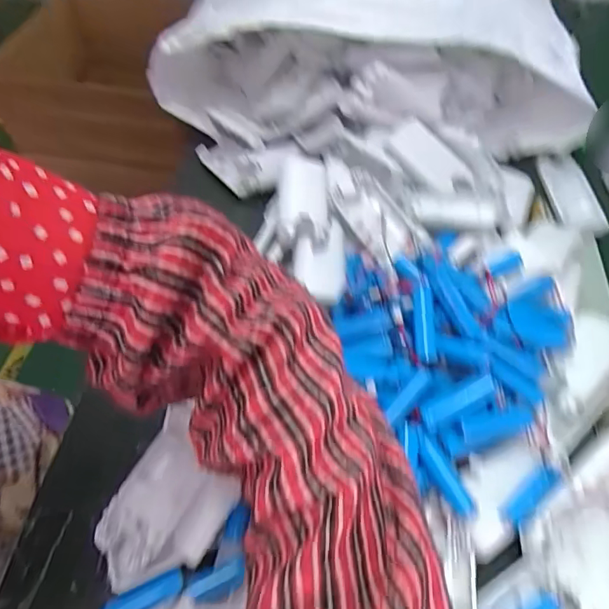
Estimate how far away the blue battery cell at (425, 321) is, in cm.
32.5
